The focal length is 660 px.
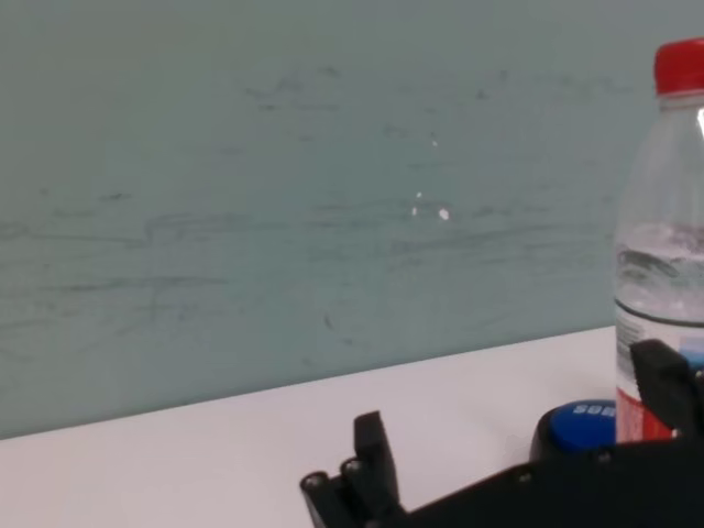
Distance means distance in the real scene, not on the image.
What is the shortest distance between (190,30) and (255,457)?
287 millimetres

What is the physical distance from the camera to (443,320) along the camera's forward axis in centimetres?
56.6

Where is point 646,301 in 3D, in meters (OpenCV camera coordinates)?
(0.109, 0.010, 0.253)

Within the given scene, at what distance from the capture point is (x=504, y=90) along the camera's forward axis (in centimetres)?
53.6

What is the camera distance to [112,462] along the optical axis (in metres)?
0.430

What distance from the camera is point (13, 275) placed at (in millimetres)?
451

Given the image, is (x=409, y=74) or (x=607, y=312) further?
(x=607, y=312)

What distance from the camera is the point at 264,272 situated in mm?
506

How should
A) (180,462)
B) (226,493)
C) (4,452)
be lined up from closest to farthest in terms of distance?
(226,493) < (180,462) < (4,452)

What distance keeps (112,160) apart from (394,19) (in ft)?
0.746

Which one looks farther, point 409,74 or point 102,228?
point 409,74

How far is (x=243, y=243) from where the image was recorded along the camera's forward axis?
496 mm

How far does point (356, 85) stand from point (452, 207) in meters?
0.126

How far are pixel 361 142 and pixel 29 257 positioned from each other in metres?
0.249

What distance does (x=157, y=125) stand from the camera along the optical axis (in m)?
0.458

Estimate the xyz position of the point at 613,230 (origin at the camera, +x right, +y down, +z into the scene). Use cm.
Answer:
(22.9, -4.2, 60.2)

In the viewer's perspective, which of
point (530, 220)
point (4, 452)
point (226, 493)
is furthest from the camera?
point (530, 220)

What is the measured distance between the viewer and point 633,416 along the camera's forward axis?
0.886 ft

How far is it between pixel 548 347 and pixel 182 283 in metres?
0.316

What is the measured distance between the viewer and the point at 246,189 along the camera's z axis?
0.488 m

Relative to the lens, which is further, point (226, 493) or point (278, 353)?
point (278, 353)

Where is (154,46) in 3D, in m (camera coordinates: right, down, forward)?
(-0.138, -0.153, 0.446)

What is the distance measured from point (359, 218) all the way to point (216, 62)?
15.5 centimetres
